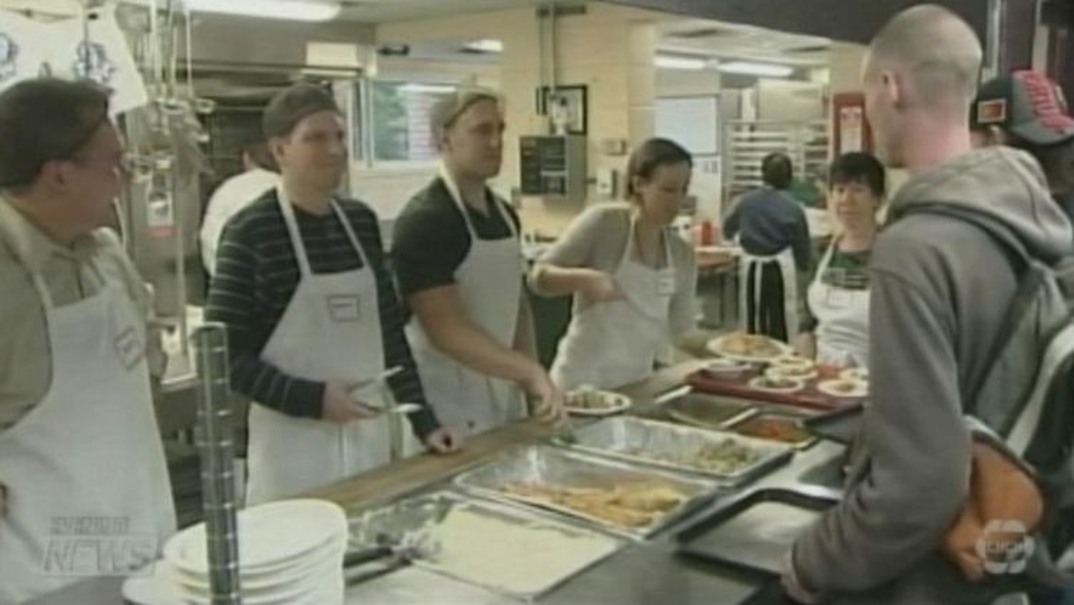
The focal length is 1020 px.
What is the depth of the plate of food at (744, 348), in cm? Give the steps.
Edge pixels: (706, 342), (793, 351)
Physical size ≈ 24.3 cm
Apparent size = √((793 - 706)² + (351 - 342)²) = 87 px
Depth = focal length × physical size / apparent size = 1020 × 24.3 / 87 = 284.9 cm
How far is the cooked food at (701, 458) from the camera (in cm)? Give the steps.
Edge pixels: (624, 450), (760, 457)
Physical size ≈ 27.1 cm
Apparent size = √((760 - 624)² + (457 - 450)²) = 136 px
Depth = focal length × physical size / apparent size = 1020 × 27.1 / 136 = 203.2 cm
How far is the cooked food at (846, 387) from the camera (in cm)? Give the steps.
Edge pixels: (832, 386), (864, 388)
Physical size ≈ 8.1 cm
Apparent size = √((864 - 832)² + (388 - 386)²) = 32 px
Depth = focal length × physical size / apparent size = 1020 × 8.1 / 32 = 258.2 cm
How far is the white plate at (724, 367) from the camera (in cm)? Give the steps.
Edge pixels: (702, 367), (751, 369)
Physical size ≈ 13.0 cm
Apparent size = √((751 - 702)² + (369 - 367)²) = 49 px
Depth = focal length × physical size / apparent size = 1020 × 13.0 / 49 = 270.6 cm
